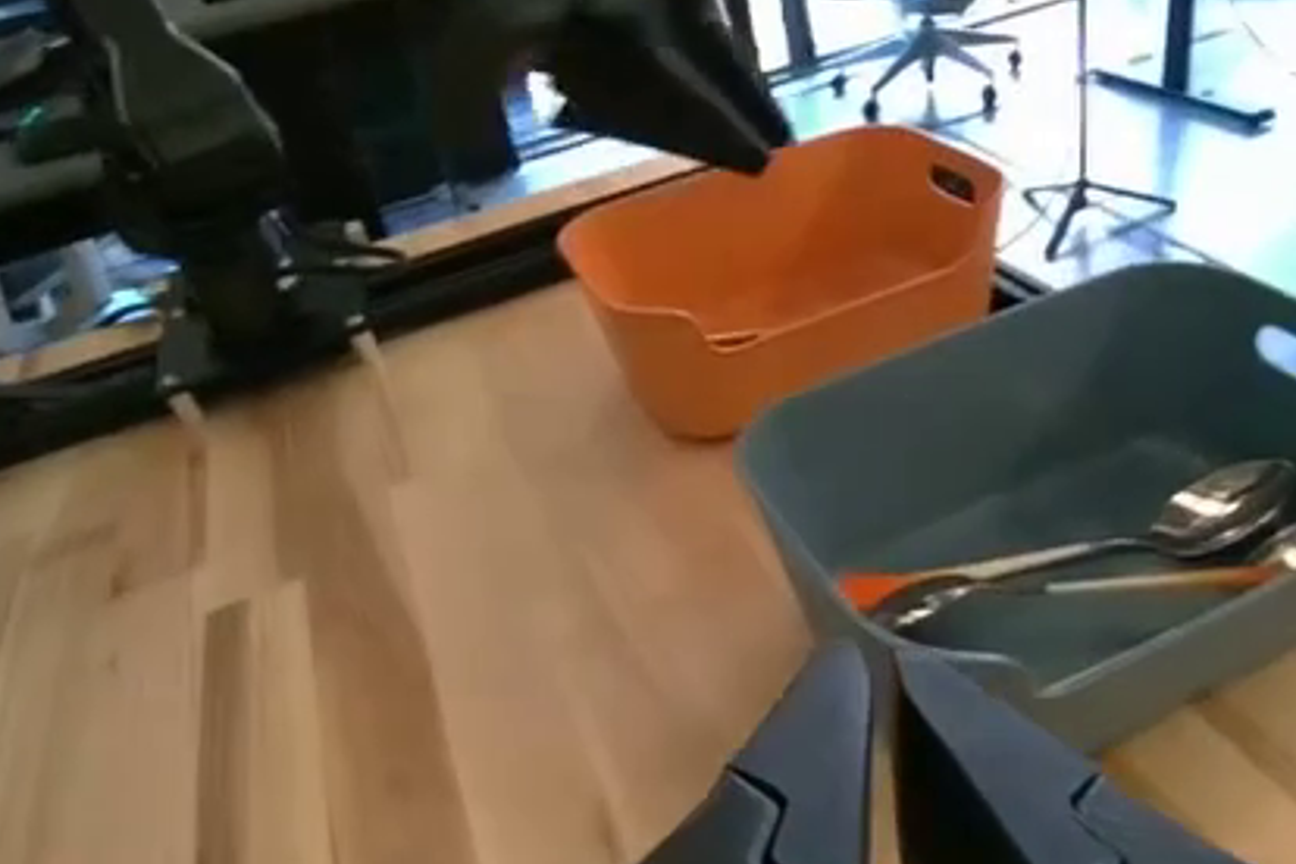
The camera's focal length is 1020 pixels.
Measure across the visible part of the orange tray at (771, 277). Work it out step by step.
Real size ≈ 20.9 cm
Edge pixels: (612, 345), (995, 166)
Apparent size = √((995 - 612)² + (345 - 166)²) = 423 px
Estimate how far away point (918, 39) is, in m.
3.295
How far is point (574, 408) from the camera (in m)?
0.536
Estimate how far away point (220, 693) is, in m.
0.401
